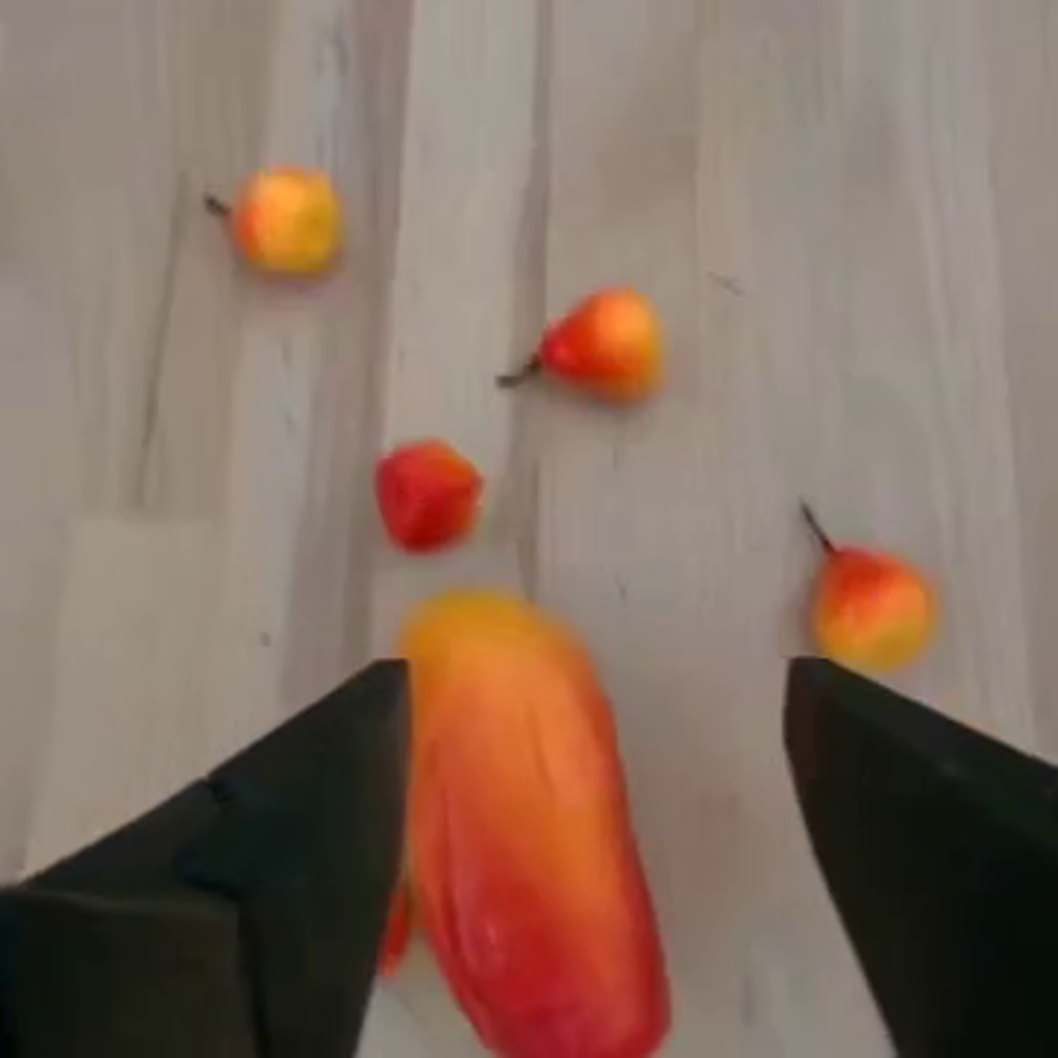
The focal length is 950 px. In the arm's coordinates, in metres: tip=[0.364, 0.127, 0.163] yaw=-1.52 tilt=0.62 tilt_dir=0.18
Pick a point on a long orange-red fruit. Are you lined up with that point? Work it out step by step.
Long orange-red fruit: at (521, 841)
Spot straight below the gripper: (594, 743)
Offset right in the picture ≈ -0.016 m
Offset up in the picture ≈ -0.022 m
Picture right, in the arm's axes = (cos(yaw), sin(yaw)) = (cos(-1.52), sin(-1.52)) = (0.051, -0.999)
Picture up, in the arm's axes = (-sin(yaw), cos(yaw)) = (0.999, 0.051)
Move = offset right · picture right + offset up · picture up = -0.016 · (0.051, -0.999) + (-0.022) · (0.999, 0.051) = (-0.023, 0.015) m
Target = tip + move = (0.364, 0.127) + (-0.023, 0.015) = (0.341, 0.142) m
Length of the move = √((-0.023)² + 0.015²) = 0.027 m
Lined up (within 0.02 m)? 0.027 ≥ 0.02, so no
